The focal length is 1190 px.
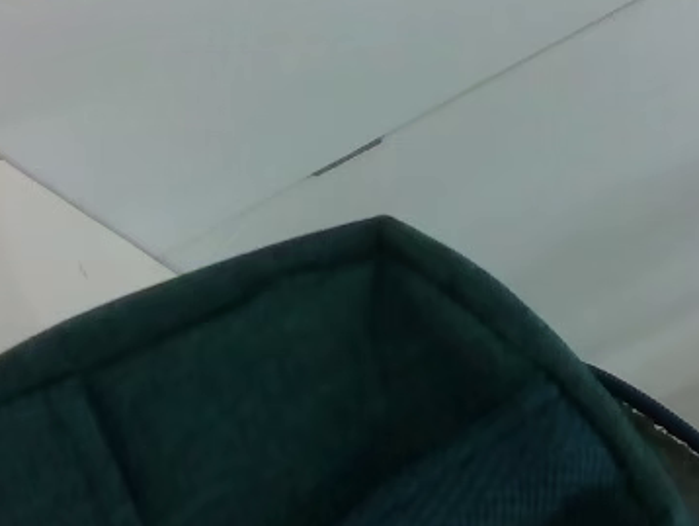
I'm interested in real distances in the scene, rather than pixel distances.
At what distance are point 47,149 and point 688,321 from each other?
938mm

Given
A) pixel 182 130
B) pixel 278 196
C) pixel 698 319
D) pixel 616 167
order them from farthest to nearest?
pixel 698 319
pixel 616 167
pixel 278 196
pixel 182 130

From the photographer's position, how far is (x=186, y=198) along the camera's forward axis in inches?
24.67

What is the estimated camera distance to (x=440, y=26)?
575 millimetres

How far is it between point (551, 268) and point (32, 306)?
56.3 centimetres

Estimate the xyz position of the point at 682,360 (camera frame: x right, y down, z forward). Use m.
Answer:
(0.425, 0.125, 1.509)

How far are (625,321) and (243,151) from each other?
0.696 metres

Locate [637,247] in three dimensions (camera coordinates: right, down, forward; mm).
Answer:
(243, -13, 1001)

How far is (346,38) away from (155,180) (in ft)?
0.404

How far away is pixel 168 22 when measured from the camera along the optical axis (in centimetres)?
49.2

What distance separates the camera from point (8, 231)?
494mm

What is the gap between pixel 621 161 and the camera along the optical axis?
81.8cm

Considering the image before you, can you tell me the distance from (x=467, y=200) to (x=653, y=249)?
0.315 m

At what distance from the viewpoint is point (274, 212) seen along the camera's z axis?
2.231 feet

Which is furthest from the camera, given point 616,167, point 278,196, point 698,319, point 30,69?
point 698,319

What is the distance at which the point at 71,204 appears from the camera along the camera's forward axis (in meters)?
0.582

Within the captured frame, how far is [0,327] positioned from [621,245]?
0.642 m

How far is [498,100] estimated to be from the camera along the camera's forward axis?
0.667 m

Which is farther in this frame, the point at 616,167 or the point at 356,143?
the point at 616,167

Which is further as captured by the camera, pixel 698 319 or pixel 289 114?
pixel 698 319

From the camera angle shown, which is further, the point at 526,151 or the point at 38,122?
the point at 526,151

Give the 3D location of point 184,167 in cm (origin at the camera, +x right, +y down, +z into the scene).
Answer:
(-8.2, -4.8, 59.8)

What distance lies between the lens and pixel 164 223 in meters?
0.641
